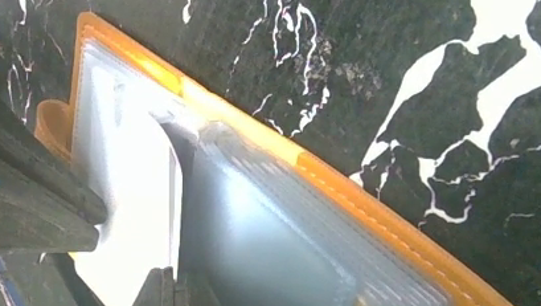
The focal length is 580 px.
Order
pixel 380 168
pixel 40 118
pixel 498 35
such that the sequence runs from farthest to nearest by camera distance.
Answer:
pixel 40 118, pixel 380 168, pixel 498 35

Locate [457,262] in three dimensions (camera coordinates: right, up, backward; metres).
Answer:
(0.035, -0.021, -0.113)

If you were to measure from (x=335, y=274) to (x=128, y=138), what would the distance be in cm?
8.5

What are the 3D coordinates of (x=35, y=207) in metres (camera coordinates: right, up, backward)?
(-0.070, -0.016, -0.161)

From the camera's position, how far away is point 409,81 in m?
0.114

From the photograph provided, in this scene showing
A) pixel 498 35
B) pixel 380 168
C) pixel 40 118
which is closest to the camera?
pixel 498 35

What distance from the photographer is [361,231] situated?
4.80 inches

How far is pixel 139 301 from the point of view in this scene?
0.359 ft

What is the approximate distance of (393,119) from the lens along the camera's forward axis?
11.8 cm

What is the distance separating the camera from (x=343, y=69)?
12.4cm

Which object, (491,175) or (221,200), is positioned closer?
(491,175)

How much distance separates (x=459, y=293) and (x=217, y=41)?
3.25 inches

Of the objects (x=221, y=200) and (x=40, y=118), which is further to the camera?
(x=40, y=118)

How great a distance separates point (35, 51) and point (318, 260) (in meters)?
0.166

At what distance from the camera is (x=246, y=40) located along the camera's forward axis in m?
0.142

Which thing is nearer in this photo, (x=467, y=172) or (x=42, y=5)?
(x=467, y=172)

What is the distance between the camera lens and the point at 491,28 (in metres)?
0.103

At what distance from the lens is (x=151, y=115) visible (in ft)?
0.519

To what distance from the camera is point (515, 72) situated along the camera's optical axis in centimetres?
10.1

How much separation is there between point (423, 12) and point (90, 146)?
12.3 cm

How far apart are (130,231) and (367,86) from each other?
0.305 ft

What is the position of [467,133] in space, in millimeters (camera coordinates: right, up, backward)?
(34, 3, -108)

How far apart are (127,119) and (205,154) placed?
0.044 m
